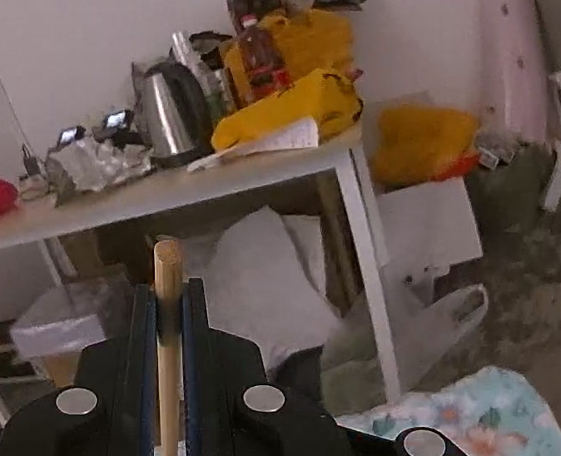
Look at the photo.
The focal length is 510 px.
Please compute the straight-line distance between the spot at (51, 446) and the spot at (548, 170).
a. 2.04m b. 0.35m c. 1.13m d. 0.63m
a. 2.04m
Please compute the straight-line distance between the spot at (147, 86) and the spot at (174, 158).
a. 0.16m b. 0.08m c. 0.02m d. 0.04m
a. 0.16m
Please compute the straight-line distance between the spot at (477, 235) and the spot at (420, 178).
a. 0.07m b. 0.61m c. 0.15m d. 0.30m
d. 0.30m
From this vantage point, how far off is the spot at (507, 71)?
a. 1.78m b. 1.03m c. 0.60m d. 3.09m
a. 1.78m
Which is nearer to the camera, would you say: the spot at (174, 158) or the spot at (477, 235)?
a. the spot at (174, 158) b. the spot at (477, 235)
a. the spot at (174, 158)
